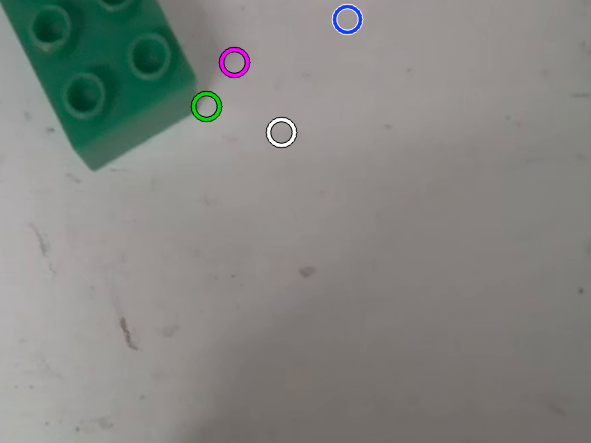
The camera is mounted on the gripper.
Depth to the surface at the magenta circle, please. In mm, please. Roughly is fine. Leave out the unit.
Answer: 151
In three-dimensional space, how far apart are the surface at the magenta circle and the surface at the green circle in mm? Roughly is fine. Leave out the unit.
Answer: 13
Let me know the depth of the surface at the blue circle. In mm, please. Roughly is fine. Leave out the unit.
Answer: 157
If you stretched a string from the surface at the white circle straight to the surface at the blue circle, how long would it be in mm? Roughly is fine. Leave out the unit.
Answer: 31
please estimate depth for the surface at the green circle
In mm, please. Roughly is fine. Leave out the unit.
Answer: 148
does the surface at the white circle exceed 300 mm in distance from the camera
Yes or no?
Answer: No
